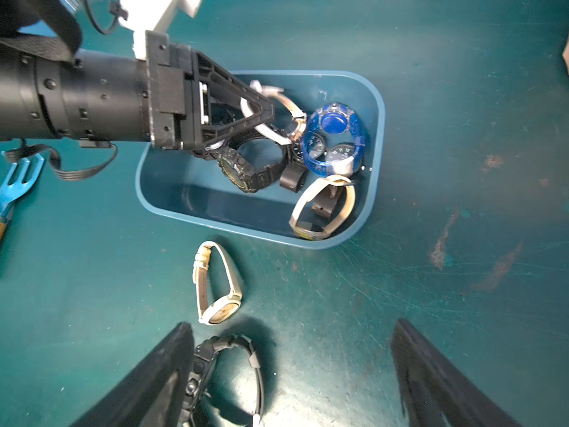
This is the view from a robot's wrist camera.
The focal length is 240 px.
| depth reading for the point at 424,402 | 8.1 cm |
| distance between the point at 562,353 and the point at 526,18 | 33.9 cm |
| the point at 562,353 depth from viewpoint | 18.7 cm |
